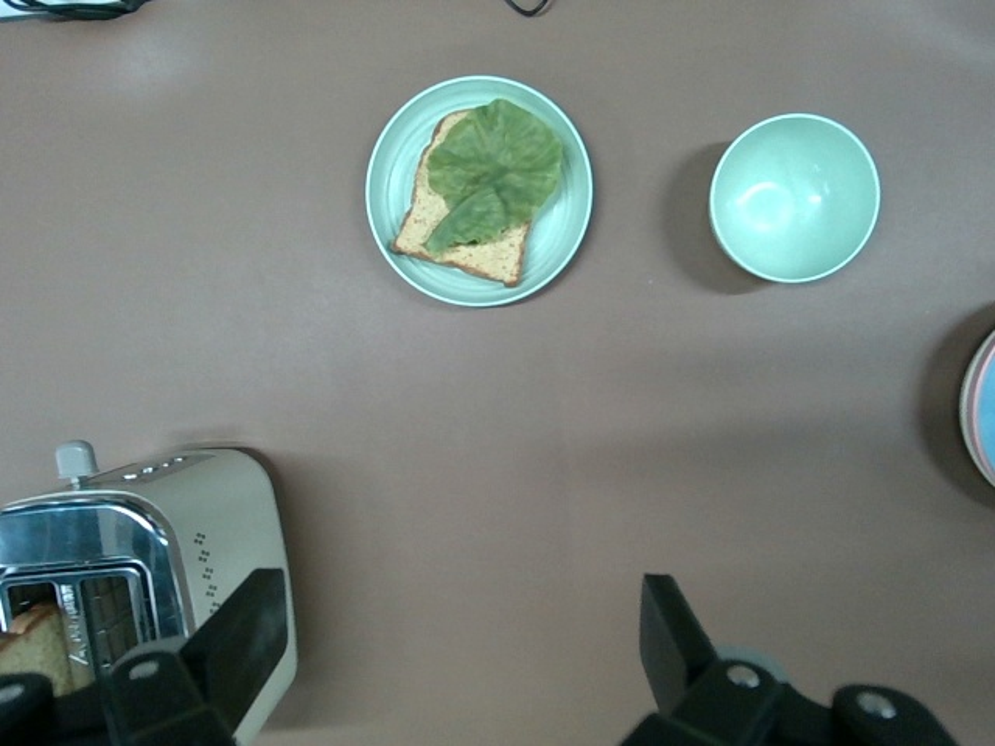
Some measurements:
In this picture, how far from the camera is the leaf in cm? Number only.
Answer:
52.8
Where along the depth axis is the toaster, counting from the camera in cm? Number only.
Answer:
40.9
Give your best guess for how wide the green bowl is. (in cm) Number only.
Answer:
13.5
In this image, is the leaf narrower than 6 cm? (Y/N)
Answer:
N.
